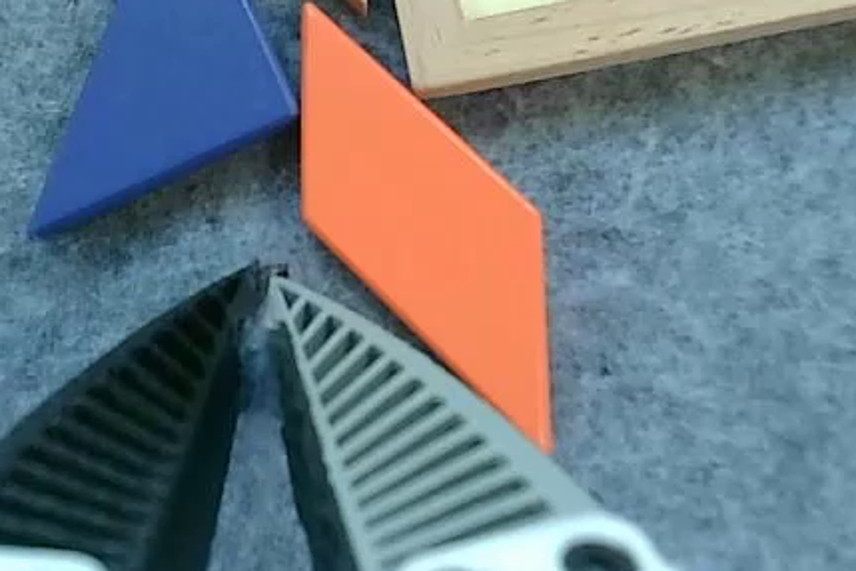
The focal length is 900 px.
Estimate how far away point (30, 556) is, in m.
0.075
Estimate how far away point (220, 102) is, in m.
0.138
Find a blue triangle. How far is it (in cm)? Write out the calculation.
Pixel: (186, 82)
Edges: (100, 41), (295, 118)
Span in the image = √((295 - 100)² + (118 - 41)²) = 210 px
Actual span ≈ 3.3 cm
Depth = focal length · actual span / span in the image = 900 · 3.3 / 210 = 14.1 cm
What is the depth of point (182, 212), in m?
0.147
